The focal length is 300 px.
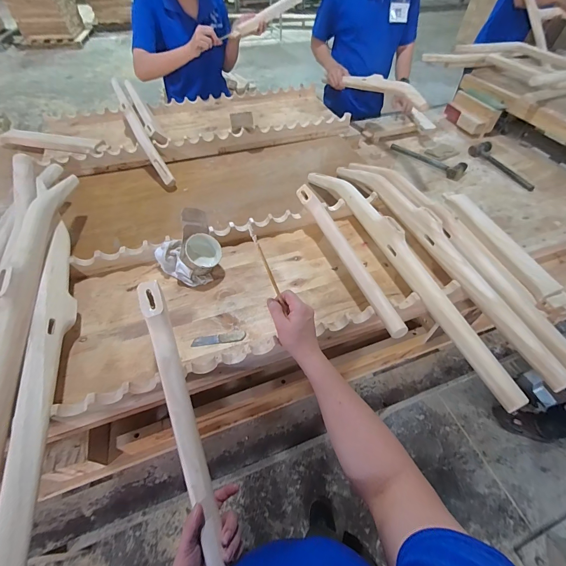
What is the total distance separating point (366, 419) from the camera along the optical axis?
0.406 meters

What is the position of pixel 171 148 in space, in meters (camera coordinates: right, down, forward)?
(-0.371, -0.446, 0.991)

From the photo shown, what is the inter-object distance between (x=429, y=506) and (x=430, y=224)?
541 millimetres

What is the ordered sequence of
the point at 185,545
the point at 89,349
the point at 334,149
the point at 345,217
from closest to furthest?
the point at 185,545 < the point at 89,349 < the point at 345,217 < the point at 334,149

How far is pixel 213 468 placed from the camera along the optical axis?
0.607 metres

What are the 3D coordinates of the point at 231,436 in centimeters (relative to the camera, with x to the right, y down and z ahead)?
(-11.1, 33.3, 64.7)

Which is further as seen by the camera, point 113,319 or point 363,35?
point 363,35

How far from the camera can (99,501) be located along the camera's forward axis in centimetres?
56.6

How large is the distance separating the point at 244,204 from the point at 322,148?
403mm

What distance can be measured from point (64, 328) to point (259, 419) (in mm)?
432

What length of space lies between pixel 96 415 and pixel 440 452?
4.488 ft

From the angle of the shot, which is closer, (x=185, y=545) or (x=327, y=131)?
(x=185, y=545)

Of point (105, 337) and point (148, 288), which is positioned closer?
point (148, 288)

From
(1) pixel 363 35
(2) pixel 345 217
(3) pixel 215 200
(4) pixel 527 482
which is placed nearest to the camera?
(2) pixel 345 217

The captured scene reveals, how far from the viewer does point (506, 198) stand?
3.776 ft

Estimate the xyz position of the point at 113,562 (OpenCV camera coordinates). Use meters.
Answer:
(-0.585, 0.961, 1.029)

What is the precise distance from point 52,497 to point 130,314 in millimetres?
358

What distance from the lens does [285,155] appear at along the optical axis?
1061mm

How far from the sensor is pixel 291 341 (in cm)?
47.6

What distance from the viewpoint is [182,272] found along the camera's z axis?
2.129 feet

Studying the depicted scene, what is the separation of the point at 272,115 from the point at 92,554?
5.686 feet

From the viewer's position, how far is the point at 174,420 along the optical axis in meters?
0.432

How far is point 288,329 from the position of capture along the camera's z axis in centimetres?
48.1
